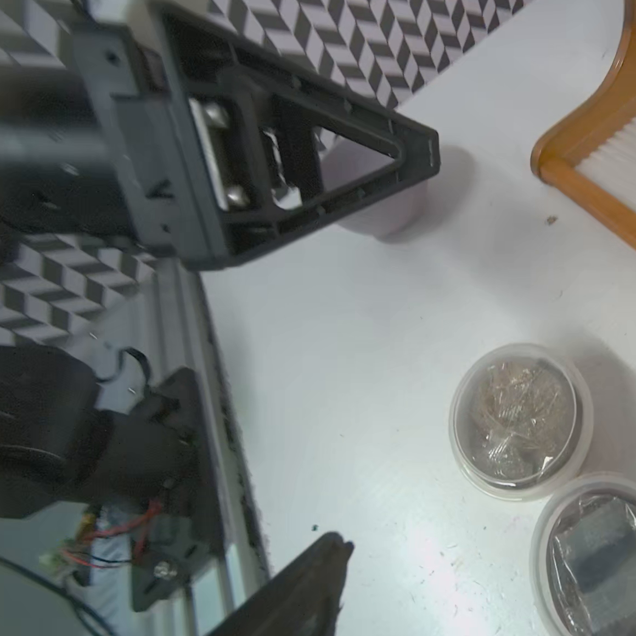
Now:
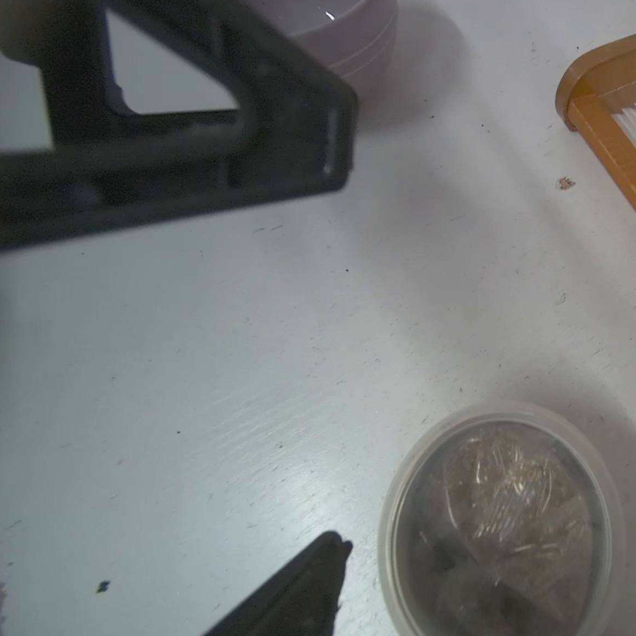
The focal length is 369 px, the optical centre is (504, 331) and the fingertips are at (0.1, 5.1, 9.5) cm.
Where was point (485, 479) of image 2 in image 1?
[501, 385]
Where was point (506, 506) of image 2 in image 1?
[514, 397]
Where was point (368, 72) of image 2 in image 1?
[416, 198]
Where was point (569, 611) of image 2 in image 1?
[558, 444]
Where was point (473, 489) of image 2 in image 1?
[495, 391]
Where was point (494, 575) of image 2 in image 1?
[511, 432]
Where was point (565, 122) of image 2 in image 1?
[542, 181]
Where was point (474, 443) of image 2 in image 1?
[493, 368]
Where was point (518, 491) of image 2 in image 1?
[519, 388]
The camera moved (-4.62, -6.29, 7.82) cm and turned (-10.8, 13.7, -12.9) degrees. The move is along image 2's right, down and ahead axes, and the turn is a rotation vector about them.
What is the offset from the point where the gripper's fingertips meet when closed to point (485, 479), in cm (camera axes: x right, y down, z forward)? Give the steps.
In image 1: (501, 385)
Lens distortion: small
Without the rotation = (501, 385) rotated by (10.8, -13.7, 12.9) degrees = (407, 304)
Disparity in y = 304 − 479 = -175 px
Pixels from centre = 304 − 331 = -27 px
Depth = (focal length × move down − pixels from centre × move ahead) / disparity = (369 × (-6.29) − (-27) × 7.82) / (-175) = (-2321.01 − (-211.14)) / (-175) = -2109.87 / (-175) = 12.1 cm
Right of the camera ≈ -0.6 cm
Down from the camera ≈ 4.5 cm
From the fingertips = (right, down, depth) − fingertips = (-0.6, 4.5, 12.1) − (0.1, 5.1, 9.5) = (-0.7, -0.6, 2.6) cm
Would the fingertips close on that exact spot? no
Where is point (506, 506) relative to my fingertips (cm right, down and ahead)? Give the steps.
In image 1: (514, 397)
Lens distortion: small
Without the rotation = (514, 397) rotated by (10.8, -13.7, 12.9) degrees = (418, 318)
Disparity in y = 318 − 506 = -188 px
Pixels from centre = 318 − 331 = -13 px
Depth = (focal length × move down − pixels from centre × move ahead) / disparity = (369 × (-6.29) − (-13) × 7.82) / (-188) = (-2321.01 − (-101.66)) / (-188) = -2219.35 / (-188) = 11.8 cm
Right of the camera ≈ 0.1 cm
Down from the camera ≈ 5.2 cm
From the fingertips = (right, down, depth) − fingertips = (0.1, 5.2, 11.8) − (0.1, 5.1, 9.5) = (0.0, 0.1, 2.3) cm
Would the fingertips close on that exact spot? no
